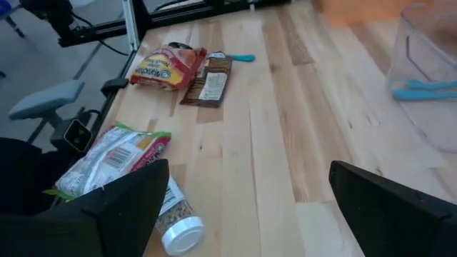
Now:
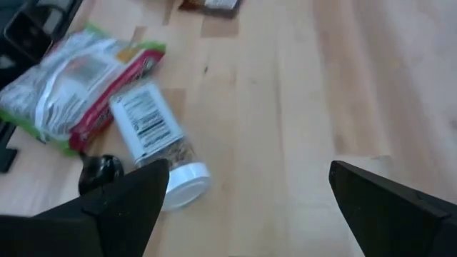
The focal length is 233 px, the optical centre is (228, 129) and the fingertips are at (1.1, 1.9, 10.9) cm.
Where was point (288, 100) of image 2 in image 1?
[260, 165]
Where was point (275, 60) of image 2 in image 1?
[249, 136]
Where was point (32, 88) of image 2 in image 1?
[81, 173]
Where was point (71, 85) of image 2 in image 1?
[108, 169]
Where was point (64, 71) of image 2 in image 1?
[103, 160]
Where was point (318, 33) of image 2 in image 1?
[280, 113]
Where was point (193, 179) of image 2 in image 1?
[191, 228]
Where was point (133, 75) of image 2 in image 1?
[149, 157]
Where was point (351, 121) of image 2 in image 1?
[304, 174]
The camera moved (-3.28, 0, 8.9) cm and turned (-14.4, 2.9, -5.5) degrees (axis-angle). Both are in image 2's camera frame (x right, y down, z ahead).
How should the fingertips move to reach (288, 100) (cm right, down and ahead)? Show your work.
Match in image 1: (260, 165)
Lens distortion: small
Without the rotation = (260, 165) rotated by (14.4, -2.9, 5.5) degrees = (247, 108)
Shift in x = 247 - 288 = -41 px
Pixels from centre = 247 - 228 = 19 px
Depth = (focal length * move right - pixels from centre * move ahead) / shift = (233 * (-3.28) - 19 * 8.9) / (-41) = (-764.24 - 169.1) / (-41) = -933.34 / (-41) = 22.8 cm
Right of the camera = (x - centre x) * depth / focal length = (288 - 228) * 22.8 / 233 = 5.9 cm
Down from the camera = (y - centre y) * depth / focal length = (100 - 129) * 22.8 / 233 = -2.8 cm
From the fingertips = (right, down, depth) - fingertips = (5.9, -2.8, 22.8) - (1.1, 1.9, 10.9) = (4.8, -4.7, 11.9) cm
Between the fingers? no
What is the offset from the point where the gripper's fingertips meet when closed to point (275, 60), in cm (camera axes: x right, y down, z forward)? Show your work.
Match in image 1: (249, 136)
Lens distortion: small
Without the rotation = (249, 136) rotated by (14.4, -2.9, 5.5) degrees = (240, 78)
Shift in x = 240 - 275 = -35 px
Pixels from centre = 240 - 228 = 12 px
Depth = (focal length * move right - pixels from centre * move ahead) / shift = (233 * (-3.28) - 12 * 8.9) / (-35) = (-764.24 - 106.8) / (-35) = -871.04 / (-35) = 24.9 cm
Right of the camera = (x - centre x) * depth / focal length = (275 - 228) * 24.9 / 233 = 5.0 cm
Down from the camera = (y - centre y) * depth / focal length = (60 - 129) * 24.9 / 233 = -7.4 cm
From the fingertips = (right, down, depth) - fingertips = (5.0, -7.4, 24.9) - (1.1, 1.9, 10.9) = (3.9, -9.3, 14.0) cm
Between the fingers? no
